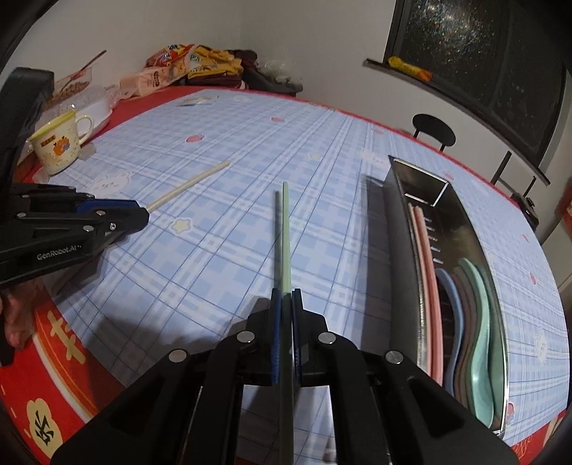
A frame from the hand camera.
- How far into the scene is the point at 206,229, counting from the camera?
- about 16.9 cm
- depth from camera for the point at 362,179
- about 25.4 cm
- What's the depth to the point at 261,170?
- about 23.5 cm
